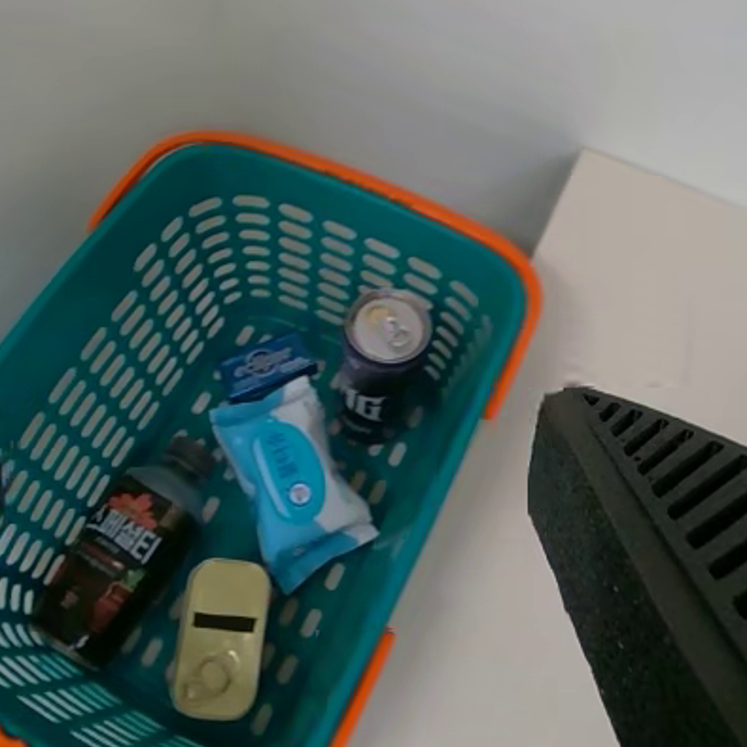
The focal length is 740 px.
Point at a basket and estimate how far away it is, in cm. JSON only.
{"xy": [233, 243], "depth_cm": 57.6}
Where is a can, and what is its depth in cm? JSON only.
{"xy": [388, 328], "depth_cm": 47.9}
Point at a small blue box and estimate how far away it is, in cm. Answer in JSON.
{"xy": [260, 367], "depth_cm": 60.5}
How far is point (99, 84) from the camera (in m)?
0.541
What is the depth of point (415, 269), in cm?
52.3
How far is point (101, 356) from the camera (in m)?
0.497
